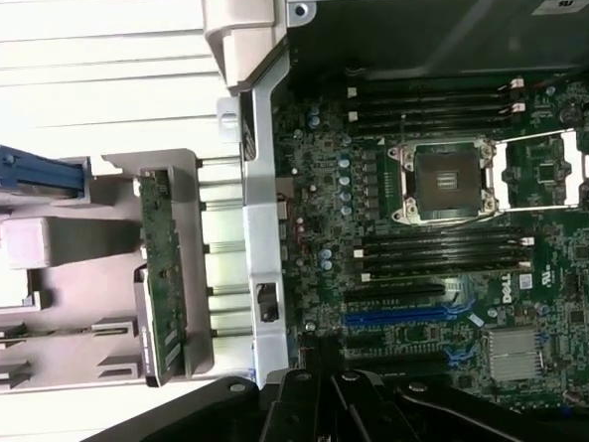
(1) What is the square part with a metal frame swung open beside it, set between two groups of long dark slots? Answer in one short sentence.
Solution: It is a CPU socket with its retention frame open.
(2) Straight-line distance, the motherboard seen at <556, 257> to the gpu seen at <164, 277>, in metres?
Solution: 0.34 meters
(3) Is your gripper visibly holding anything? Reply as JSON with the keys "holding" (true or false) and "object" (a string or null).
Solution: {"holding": false, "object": null}
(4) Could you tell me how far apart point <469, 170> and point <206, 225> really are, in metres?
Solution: 0.24 meters
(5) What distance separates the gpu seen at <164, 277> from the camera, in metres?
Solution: 0.30 meters
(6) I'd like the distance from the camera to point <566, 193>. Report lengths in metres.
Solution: 0.30 meters
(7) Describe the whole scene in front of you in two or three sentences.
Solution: You are looking down at an open computer case with a green circuit board full of slots and small components on the right. On the left, a grey tray holds a green circuit card standing on edge, along with a blue part and a light-coloured block. Your black gripper is visible along the bottom edge.
